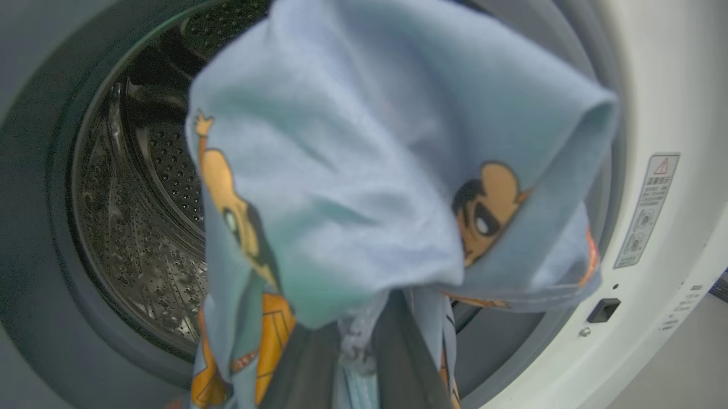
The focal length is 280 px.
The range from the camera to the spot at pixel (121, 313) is 19.0 cm.
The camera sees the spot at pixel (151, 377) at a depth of 18.4 cm.
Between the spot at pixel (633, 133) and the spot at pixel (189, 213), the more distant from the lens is the spot at pixel (189, 213).
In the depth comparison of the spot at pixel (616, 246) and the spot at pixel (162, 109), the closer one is the spot at pixel (616, 246).
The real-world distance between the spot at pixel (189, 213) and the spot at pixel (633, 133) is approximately 51.0 cm.
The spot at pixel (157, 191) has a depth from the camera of 40.1 cm.
